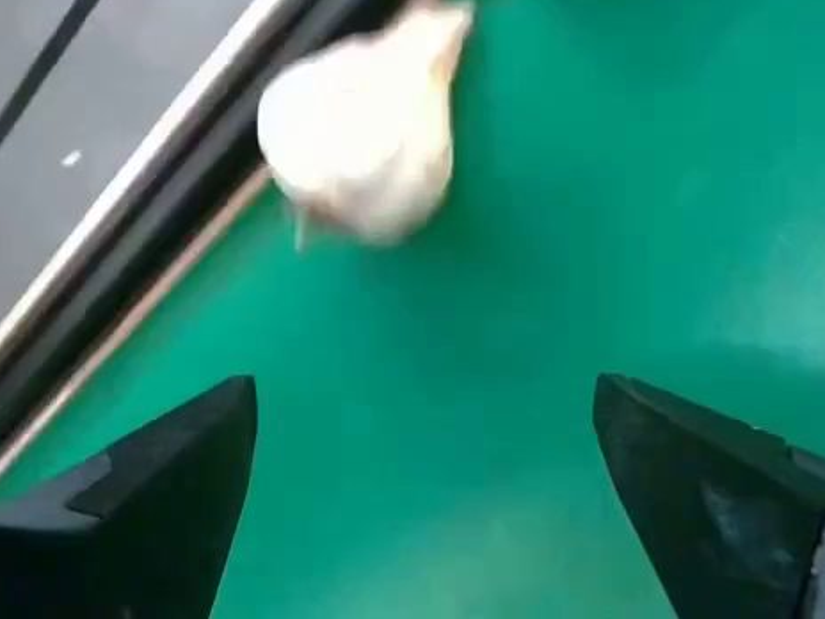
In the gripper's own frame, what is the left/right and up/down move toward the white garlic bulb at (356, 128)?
The alignment correction needed for the white garlic bulb at (356, 128) in the end effector's frame is 1.6 centimeters left and 4.6 centimeters up.
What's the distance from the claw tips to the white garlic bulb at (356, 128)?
The Euclidean distance from the gripper fingertips to the white garlic bulb at (356, 128) is 6.1 centimeters.
